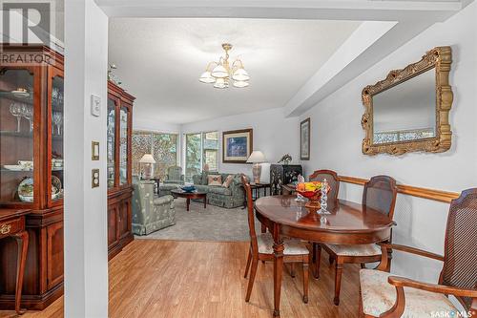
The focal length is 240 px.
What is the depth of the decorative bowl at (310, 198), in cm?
213.1
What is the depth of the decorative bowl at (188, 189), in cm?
560.5
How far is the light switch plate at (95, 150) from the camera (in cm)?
158.2
